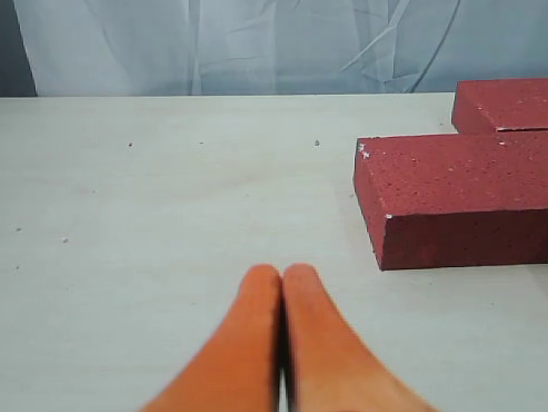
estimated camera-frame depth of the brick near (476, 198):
398 millimeters
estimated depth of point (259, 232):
450 millimeters
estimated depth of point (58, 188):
509 millimeters
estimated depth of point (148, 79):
716 millimeters
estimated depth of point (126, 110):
654 millimeters
